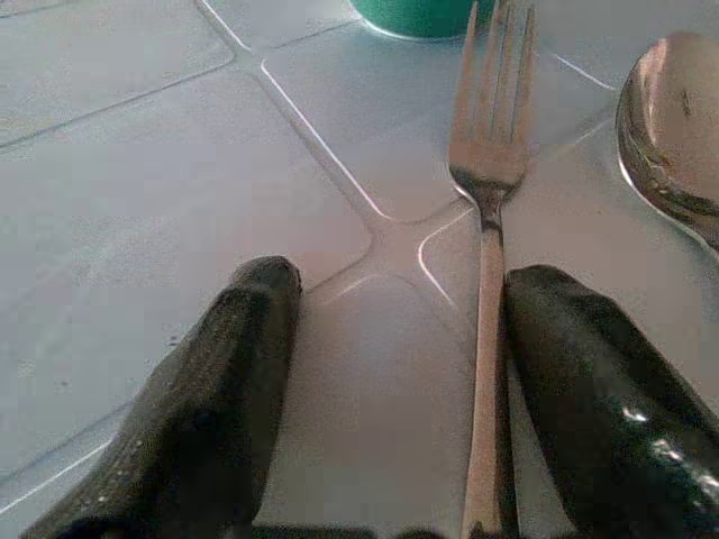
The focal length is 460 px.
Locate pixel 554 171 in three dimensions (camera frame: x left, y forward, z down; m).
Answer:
(-0.054, 0.125, -0.026)

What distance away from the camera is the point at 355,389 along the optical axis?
9.0 cm

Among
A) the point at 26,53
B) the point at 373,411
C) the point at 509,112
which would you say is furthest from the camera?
the point at 26,53

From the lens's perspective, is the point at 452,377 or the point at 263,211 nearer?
the point at 452,377

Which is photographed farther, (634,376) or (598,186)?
(598,186)

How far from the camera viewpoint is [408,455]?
0.269 ft

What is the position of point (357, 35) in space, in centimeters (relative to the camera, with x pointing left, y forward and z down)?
(0.0, 17.0, -8.6)

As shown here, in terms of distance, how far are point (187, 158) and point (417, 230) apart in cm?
6.7

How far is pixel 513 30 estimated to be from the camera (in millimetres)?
169

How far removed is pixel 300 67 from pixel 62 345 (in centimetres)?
11.3

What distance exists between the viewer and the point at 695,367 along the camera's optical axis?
0.279 ft

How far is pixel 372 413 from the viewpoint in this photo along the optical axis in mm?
87

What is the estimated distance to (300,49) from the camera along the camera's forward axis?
16.4 cm

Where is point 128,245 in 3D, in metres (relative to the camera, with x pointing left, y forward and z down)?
(0.055, 0.108, -0.005)

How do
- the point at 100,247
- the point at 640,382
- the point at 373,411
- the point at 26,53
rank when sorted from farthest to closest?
the point at 26,53 → the point at 100,247 → the point at 373,411 → the point at 640,382

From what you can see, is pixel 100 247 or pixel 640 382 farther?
pixel 100 247

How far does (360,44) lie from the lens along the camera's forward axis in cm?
16.6

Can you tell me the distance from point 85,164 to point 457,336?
0.11 metres

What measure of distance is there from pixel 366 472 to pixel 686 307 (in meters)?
0.08

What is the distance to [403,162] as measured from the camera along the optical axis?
0.13 metres

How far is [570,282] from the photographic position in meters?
0.09

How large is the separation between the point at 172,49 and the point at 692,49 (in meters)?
0.17

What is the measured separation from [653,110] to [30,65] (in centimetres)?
19.8
